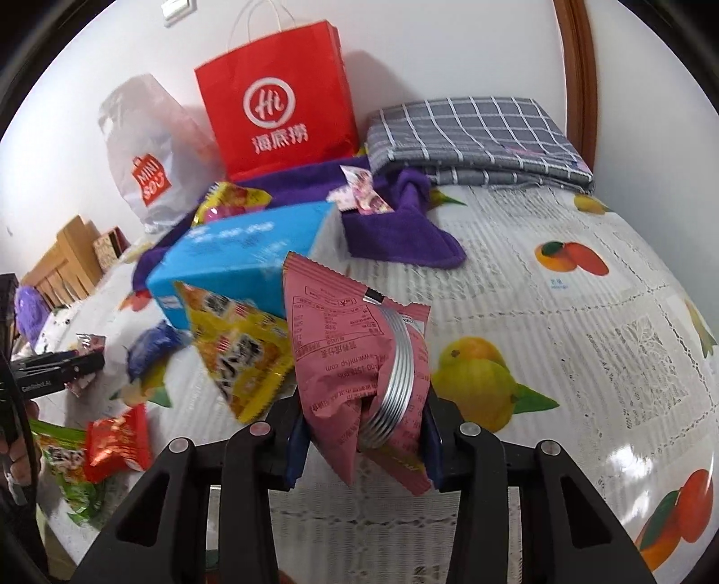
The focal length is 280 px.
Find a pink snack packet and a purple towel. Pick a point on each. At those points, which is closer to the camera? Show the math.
Pink snack packet: at (345, 349), depth ~ 8.7 cm
Purple towel: at (403, 236), depth ~ 21.8 cm
Compare the depths: 8.7 < 21.8
Answer: pink snack packet
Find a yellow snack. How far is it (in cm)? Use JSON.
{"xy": [243, 345], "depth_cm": 14.7}
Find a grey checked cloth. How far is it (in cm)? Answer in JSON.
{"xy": [463, 140], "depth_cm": 32.3}
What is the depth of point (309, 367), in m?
0.086
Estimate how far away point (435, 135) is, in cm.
33.9
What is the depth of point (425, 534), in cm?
8.7
